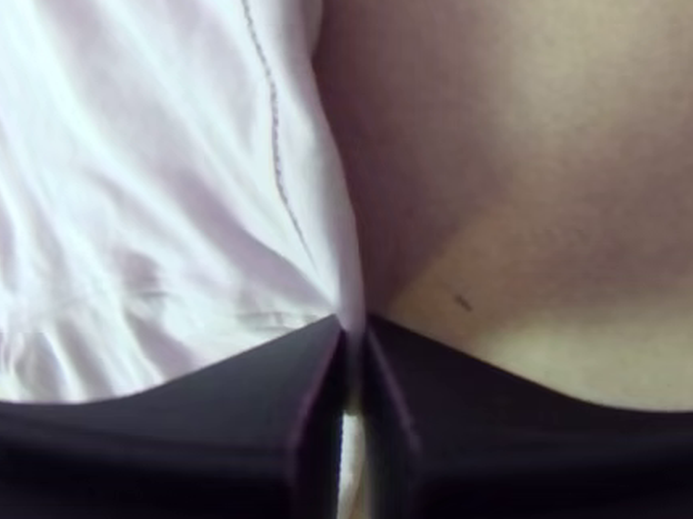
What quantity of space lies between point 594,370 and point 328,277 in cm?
5.7

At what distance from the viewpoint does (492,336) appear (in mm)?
109

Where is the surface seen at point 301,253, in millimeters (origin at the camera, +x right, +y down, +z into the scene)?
(-9, -1, 117)

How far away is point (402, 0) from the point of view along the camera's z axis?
92 millimetres

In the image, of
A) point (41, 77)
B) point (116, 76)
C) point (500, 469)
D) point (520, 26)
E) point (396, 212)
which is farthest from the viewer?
point (41, 77)

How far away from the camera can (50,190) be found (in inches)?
6.62

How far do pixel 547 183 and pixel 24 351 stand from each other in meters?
0.226

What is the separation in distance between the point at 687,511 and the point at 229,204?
109 mm

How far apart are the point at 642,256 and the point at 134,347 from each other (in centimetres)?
14.6

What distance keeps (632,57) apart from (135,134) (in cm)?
11.5

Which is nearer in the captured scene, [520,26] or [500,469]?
[500,469]

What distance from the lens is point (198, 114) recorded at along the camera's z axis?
0.119 m

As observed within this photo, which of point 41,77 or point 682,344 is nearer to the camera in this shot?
point 682,344

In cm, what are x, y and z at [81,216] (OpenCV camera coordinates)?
(-8.4, -1.2, 16.2)

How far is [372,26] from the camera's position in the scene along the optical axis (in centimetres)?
9.6

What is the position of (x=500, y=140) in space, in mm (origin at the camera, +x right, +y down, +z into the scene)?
(27, -21, 93)

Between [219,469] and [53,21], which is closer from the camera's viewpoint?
[219,469]

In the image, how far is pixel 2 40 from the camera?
0.525 feet

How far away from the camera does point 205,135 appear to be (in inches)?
4.75

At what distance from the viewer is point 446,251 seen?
4.21 inches

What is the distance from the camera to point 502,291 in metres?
0.104

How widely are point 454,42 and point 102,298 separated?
13.8cm

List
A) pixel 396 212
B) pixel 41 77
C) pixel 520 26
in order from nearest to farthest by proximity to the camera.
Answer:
pixel 520 26, pixel 396 212, pixel 41 77
